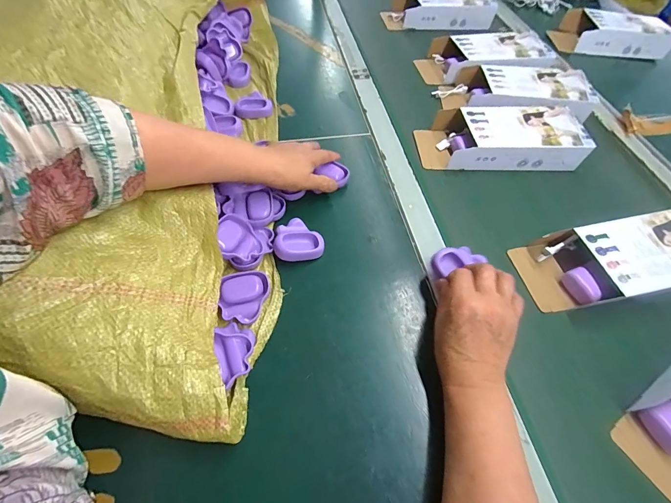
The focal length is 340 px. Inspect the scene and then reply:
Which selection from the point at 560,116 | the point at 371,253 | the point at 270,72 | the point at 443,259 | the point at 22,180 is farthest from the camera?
the point at 270,72

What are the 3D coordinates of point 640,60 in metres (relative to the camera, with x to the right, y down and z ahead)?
(0.664, -0.415, 0.747)

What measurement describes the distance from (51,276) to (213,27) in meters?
0.542

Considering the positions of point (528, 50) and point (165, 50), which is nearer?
point (165, 50)

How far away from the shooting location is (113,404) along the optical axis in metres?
0.283

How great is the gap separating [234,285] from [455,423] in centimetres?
26.8

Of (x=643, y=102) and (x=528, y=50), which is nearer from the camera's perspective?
(x=528, y=50)

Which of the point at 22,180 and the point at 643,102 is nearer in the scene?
the point at 22,180

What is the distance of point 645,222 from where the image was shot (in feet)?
1.392

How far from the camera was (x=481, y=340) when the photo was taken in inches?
12.56

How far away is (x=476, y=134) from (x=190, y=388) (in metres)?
0.490

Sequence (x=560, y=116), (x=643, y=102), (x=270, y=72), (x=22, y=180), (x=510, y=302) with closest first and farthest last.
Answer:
(x=22, y=180) → (x=510, y=302) → (x=560, y=116) → (x=270, y=72) → (x=643, y=102)

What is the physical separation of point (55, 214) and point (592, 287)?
1.838 ft

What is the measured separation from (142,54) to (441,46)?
1.793ft

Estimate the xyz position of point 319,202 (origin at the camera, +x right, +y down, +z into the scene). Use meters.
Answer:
(-0.023, -0.070, 0.490)

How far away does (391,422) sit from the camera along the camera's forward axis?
33.7 cm

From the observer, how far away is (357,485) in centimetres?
30.9

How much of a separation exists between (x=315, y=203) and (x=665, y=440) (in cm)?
45.2

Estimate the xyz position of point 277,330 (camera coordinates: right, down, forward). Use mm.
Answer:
(-66, 88, 386)

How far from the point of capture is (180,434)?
0.961 feet

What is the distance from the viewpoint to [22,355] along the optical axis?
26.5 centimetres

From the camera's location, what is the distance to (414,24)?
2.544 ft

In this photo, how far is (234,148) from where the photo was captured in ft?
1.225
